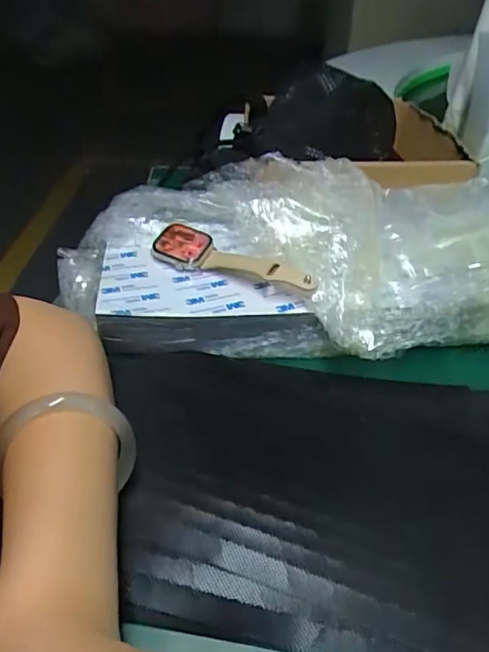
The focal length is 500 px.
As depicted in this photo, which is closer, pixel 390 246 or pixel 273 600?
pixel 273 600

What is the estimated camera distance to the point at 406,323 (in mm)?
322

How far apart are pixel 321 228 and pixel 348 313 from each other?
3.07 inches

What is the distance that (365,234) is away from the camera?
365 mm

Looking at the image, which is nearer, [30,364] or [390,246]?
[30,364]

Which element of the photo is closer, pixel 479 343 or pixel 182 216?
pixel 479 343

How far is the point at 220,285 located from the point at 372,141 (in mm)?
273

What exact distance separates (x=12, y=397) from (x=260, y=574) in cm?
14.4

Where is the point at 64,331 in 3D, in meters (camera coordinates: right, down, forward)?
(-0.102, 0.003, 0.281)

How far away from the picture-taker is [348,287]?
332 millimetres

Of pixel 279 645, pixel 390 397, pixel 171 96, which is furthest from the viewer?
pixel 171 96

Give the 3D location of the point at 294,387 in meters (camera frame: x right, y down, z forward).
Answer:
(0.033, 0.041, 0.330)

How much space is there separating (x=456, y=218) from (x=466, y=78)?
228 mm

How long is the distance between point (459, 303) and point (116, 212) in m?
0.271

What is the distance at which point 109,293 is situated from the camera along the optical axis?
0.339 metres

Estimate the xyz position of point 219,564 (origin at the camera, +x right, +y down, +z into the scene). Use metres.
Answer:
(-0.012, 0.111, 0.230)

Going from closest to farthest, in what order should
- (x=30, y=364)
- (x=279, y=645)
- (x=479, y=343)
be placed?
(x=279, y=645)
(x=30, y=364)
(x=479, y=343)

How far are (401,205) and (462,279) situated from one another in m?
0.101

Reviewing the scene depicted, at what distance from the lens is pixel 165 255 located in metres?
0.368

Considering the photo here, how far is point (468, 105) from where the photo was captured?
53.3 cm

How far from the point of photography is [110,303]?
0.330m

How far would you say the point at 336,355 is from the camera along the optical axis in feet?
1.163

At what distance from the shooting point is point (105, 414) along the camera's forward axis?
0.234 meters
